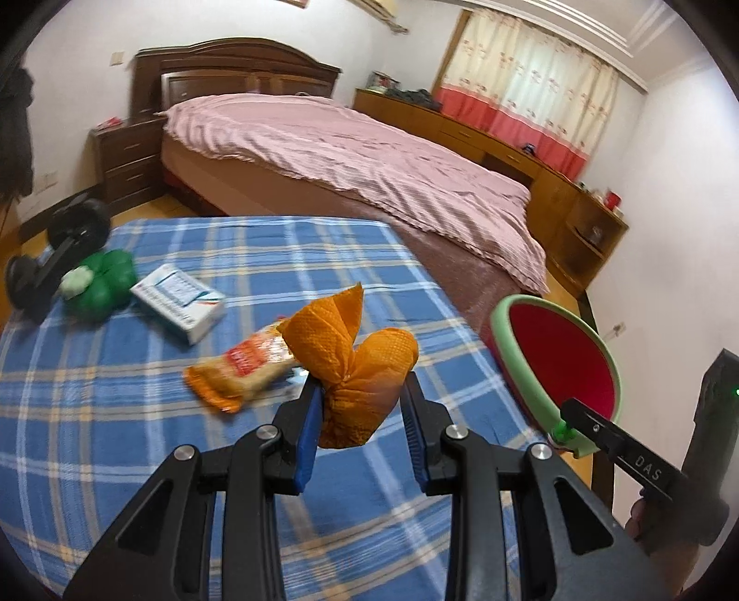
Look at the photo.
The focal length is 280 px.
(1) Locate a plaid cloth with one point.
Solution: (139,416)
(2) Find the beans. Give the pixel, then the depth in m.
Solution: This photo doesn't show any beans.
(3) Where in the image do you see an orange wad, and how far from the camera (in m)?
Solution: (358,370), 0.108 m
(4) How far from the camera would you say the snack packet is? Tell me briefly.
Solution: Estimated at 0.184 m.
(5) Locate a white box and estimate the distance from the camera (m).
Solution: (178,303), 0.204 m
